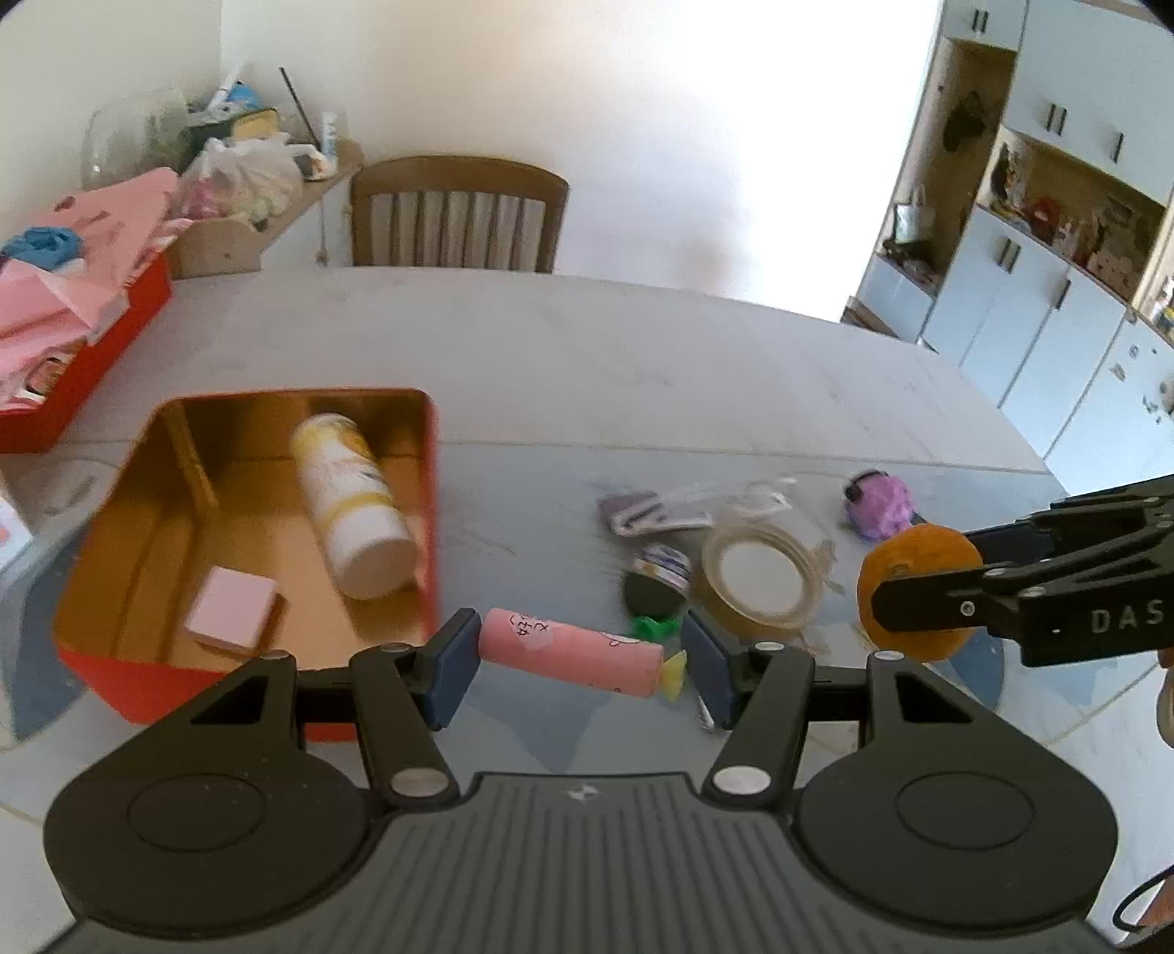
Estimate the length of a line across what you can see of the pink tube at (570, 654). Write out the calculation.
Physical span ≈ 1.6 cm
Opposite edges: (564, 682), (577, 626)
Apparent span = √((577 − 564)² + (682 − 626)²) = 57 px
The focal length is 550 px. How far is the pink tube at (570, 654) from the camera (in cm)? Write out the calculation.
Depth = focal length × physical span ÷ apparent span = 550 × 1.6 ÷ 57 = 15.4 cm
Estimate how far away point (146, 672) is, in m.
0.156
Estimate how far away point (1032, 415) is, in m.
1.698
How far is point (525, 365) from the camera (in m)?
0.454
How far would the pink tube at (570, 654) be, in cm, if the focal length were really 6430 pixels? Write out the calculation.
Depth = focal length × physical span ÷ apparent span = 6430 × 1.6 ÷ 57 = 180.5 cm
